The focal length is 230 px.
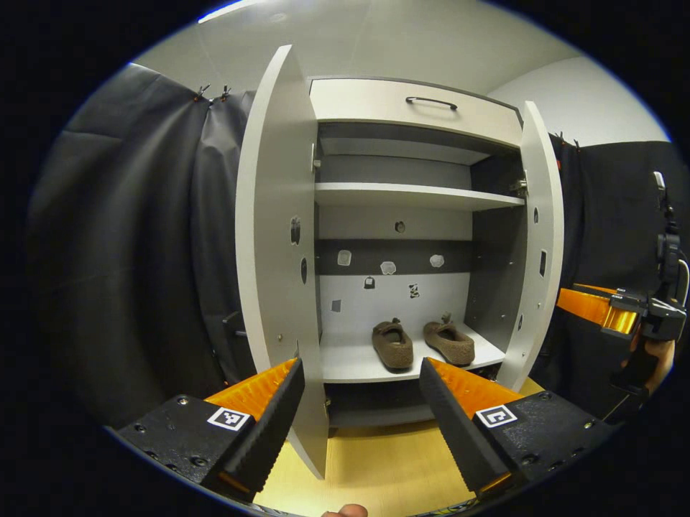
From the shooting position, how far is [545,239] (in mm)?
333

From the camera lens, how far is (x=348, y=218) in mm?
682

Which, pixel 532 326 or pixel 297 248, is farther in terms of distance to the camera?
pixel 532 326

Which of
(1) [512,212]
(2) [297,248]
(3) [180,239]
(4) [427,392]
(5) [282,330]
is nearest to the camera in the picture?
(4) [427,392]

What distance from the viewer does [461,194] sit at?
1.395 ft

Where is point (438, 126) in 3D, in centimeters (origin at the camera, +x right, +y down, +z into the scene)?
(19.1, -32.0, 38.0)

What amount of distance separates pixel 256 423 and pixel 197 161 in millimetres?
845

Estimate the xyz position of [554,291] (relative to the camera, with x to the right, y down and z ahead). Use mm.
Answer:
(405, 71, 304)

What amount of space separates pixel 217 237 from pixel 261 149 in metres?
0.640

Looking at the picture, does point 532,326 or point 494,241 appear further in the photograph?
point 494,241

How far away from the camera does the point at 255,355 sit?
0.154m

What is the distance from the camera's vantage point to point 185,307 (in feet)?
1.926

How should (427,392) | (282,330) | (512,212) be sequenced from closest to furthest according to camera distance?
(427,392), (282,330), (512,212)

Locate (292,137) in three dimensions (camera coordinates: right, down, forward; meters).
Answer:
(-0.061, -0.154, 0.221)

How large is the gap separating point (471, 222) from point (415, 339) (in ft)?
1.532

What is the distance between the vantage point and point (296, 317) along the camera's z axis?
10.23 inches

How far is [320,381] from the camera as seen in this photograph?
39.7 centimetres

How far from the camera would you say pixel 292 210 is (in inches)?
9.83

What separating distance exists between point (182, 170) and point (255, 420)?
791 millimetres

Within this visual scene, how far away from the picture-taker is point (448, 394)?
3.34 inches

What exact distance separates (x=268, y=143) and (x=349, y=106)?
13.67 inches

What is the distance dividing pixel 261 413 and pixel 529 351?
0.523m

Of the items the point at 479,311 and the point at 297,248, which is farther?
the point at 479,311
